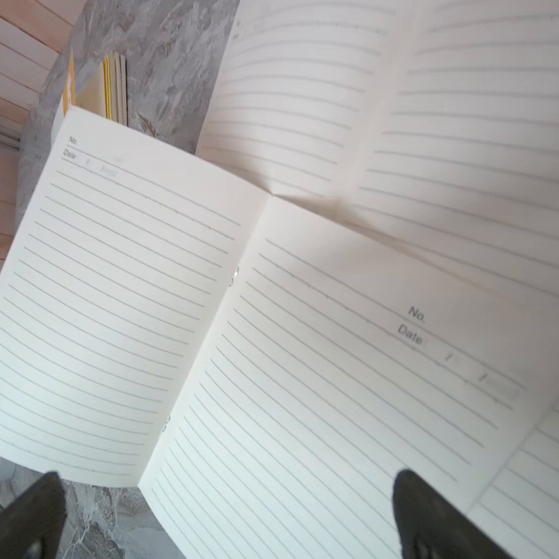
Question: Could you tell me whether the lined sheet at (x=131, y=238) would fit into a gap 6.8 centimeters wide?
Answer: No

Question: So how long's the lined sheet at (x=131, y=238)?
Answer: I make the lined sheet at (x=131, y=238) about 21 centimeters.

